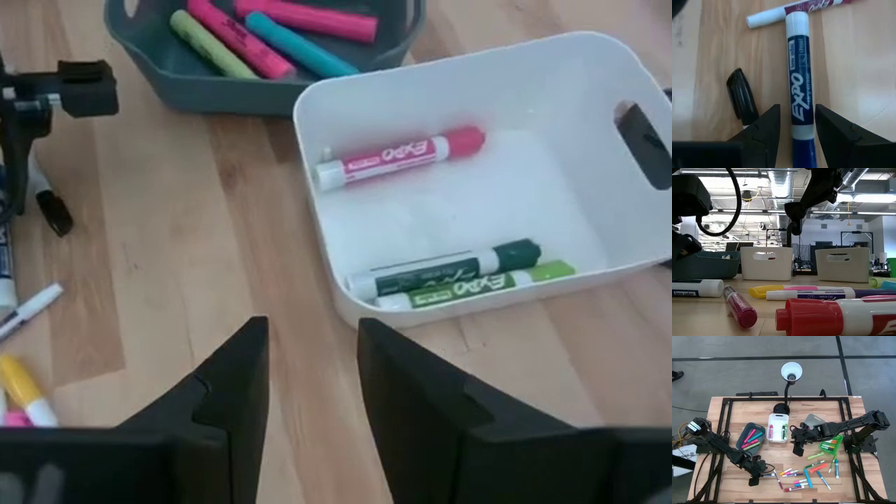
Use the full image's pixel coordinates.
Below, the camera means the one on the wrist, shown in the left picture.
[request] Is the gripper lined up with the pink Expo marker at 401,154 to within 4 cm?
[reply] no
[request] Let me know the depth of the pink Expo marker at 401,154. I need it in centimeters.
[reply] 30.8 cm
